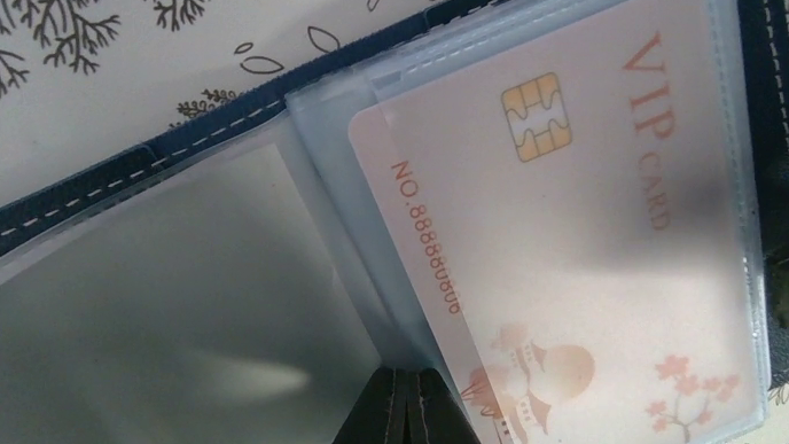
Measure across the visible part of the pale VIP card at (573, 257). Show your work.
Physical size ≈ 5.6 cm
Edge pixels: (427, 318), (735, 191)
Apparent size = √((735 - 427)² + (318 - 191)²) = 333 px
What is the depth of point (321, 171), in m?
0.07
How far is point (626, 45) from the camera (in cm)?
7.2
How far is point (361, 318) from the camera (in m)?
0.09
